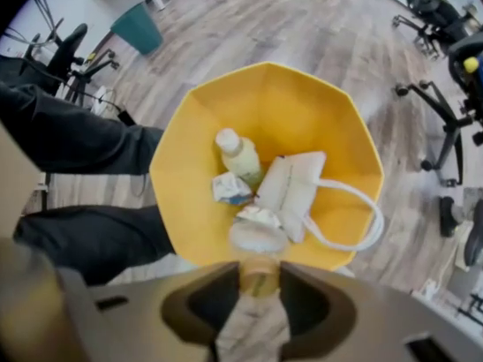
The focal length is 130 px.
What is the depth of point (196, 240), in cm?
13.7
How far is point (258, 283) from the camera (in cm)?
9.2
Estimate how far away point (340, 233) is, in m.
0.127
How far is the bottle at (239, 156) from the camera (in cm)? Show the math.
True size ≈ 5.6 cm
Edge pixels: (229, 170), (251, 142)
Apparent size = √((251 − 229)² + (170 − 142)²) = 36 px
Distance from the camera = focal length × true size ÷ apparent size = 130 × 5.6 ÷ 36 = 20.2 cm
